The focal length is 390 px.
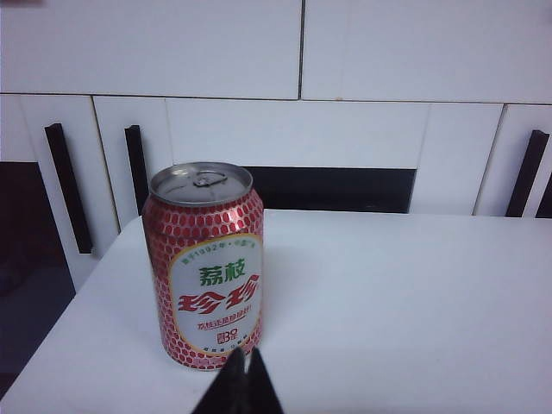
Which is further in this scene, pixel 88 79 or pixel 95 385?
pixel 88 79

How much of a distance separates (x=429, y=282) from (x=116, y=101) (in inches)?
12.71

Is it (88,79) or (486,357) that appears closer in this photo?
(486,357)

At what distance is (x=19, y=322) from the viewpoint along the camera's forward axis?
1.744ft

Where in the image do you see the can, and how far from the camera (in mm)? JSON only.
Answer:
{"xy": [208, 268], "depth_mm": 199}

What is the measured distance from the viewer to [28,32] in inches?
13.53

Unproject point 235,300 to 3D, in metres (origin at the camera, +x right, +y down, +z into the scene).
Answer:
(-0.025, 0.052, 0.217)

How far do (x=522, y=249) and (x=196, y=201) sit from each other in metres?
0.314

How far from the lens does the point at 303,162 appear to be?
401 millimetres

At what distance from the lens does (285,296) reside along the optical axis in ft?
0.962

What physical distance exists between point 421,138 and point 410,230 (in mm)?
91

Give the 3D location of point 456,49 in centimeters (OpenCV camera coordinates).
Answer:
(15.5, -13.8, 34.7)

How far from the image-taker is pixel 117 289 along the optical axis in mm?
296

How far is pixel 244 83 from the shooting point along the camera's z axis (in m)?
0.363

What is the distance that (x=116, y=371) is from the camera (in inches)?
9.14

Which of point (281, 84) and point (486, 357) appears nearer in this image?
point (486, 357)

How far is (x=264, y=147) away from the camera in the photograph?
39.4cm

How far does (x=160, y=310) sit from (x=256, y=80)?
227 millimetres
